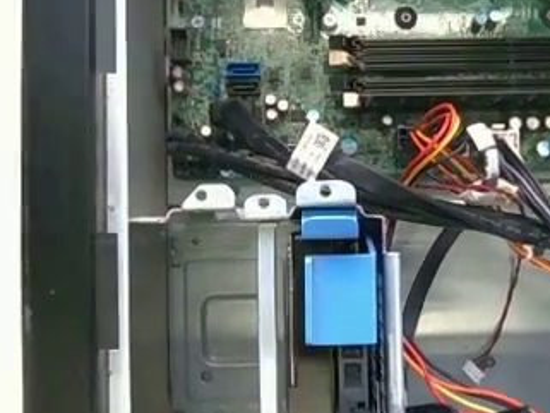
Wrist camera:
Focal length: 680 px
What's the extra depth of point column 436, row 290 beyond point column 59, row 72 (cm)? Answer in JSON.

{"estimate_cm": 16.3}

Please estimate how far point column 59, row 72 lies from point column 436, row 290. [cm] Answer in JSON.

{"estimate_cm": 23.0}

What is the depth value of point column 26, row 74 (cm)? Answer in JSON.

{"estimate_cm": 18.8}

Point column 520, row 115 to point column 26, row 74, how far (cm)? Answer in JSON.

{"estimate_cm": 23.4}

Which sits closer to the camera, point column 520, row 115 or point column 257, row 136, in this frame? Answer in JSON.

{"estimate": "point column 257, row 136"}

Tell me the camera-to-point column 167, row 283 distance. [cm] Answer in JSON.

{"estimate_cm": 35.3}

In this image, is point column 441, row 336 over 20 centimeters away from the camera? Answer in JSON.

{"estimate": true}

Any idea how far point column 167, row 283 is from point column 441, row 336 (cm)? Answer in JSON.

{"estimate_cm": 14.4}

